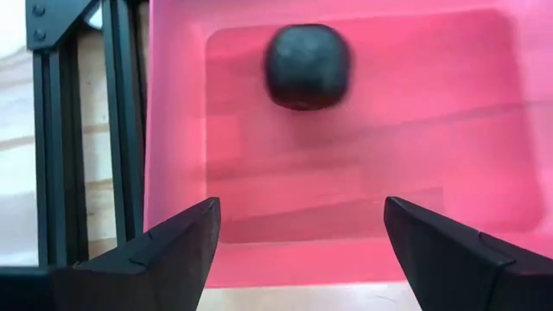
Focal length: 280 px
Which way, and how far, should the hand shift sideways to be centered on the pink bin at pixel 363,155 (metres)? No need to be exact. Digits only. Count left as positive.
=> -0.05
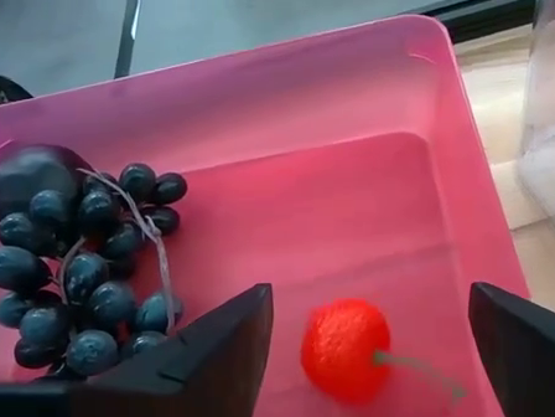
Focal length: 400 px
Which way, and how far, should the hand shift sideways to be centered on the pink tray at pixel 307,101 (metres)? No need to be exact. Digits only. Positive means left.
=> 0.03
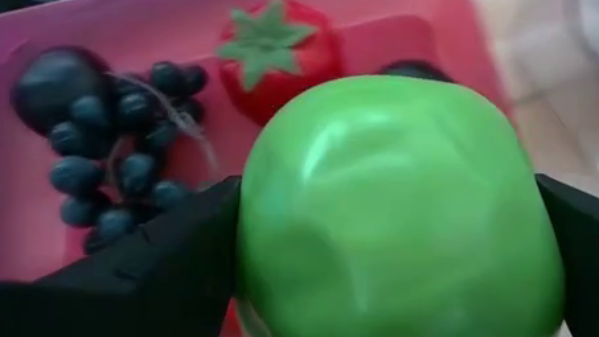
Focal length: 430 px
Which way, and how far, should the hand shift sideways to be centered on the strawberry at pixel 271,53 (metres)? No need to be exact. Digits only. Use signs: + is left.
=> 0.05
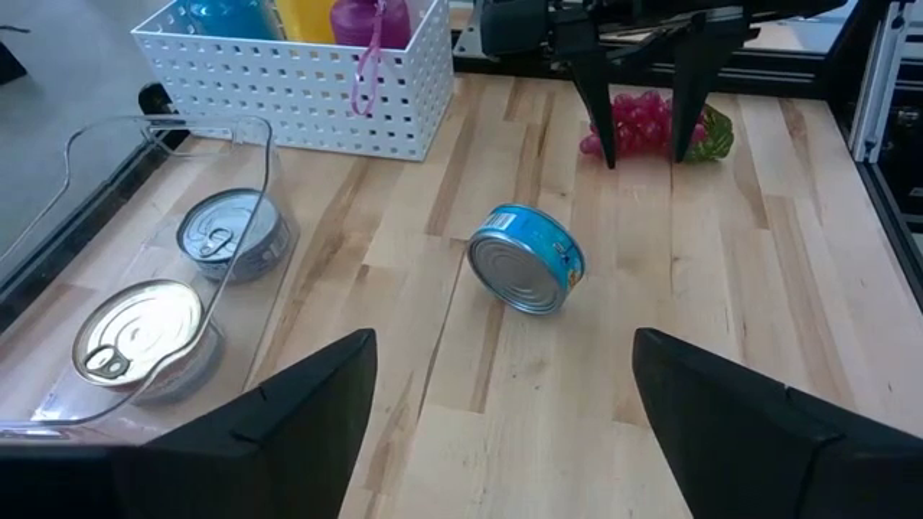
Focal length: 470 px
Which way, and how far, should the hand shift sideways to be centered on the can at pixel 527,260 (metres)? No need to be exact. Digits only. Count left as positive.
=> -0.03
